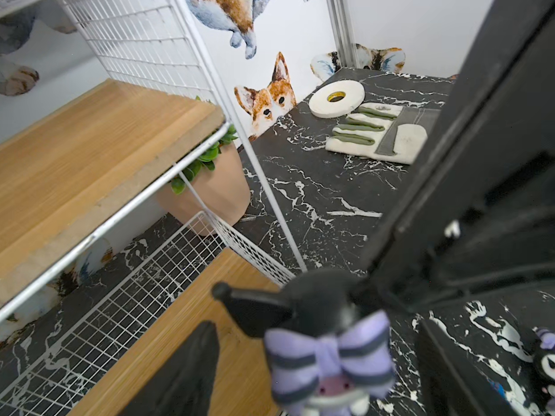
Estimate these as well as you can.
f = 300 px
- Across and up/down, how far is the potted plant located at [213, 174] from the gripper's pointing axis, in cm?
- It's 13.2 centimeters to the left and 9.0 centimeters down.
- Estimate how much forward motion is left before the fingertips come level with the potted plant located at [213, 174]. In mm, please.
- Roughly 270 millimeters.
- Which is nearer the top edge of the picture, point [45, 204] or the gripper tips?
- Point [45, 204] is closer to the top edge than the gripper tips.
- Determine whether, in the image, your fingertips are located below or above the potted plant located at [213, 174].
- In the image, the fingertips are below the potted plant located at [213, 174].
